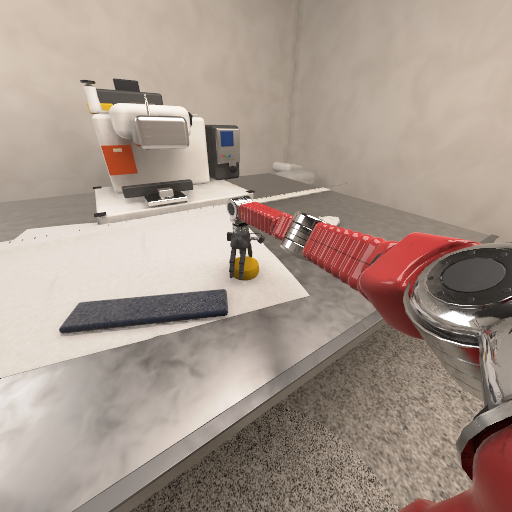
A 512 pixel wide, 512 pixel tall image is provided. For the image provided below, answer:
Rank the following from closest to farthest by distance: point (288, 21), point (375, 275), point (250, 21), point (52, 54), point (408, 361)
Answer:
point (375, 275) → point (408, 361) → point (52, 54) → point (250, 21) → point (288, 21)

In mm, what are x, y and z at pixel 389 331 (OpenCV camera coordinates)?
(992, 561, 1635)

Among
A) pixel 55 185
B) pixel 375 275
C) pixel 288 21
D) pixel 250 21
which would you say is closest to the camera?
pixel 375 275

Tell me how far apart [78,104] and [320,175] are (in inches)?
122.95

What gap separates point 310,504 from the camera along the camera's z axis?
2.895ft

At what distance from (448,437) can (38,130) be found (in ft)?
13.081

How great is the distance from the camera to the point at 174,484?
0.926m

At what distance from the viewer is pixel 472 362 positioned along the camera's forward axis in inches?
5.89

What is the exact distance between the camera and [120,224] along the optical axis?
1252 mm

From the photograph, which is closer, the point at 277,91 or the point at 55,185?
the point at 55,185

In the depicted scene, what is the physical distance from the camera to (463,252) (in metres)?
0.180

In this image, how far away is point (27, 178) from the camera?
2.334 m

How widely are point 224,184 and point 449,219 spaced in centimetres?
230.3

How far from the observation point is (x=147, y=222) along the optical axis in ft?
4.216

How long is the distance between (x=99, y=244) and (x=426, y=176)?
296.8 cm

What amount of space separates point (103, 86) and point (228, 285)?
2873 mm

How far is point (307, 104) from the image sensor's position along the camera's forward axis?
3.329m

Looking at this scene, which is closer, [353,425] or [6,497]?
[6,497]

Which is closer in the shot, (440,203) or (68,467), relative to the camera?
(68,467)

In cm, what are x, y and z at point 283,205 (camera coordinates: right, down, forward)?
(21.0, -38.5, 167.7)

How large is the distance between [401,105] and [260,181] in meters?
1.701

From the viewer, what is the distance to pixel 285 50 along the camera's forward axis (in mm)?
3180

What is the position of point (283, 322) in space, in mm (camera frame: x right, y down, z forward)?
(85, 206, 682)
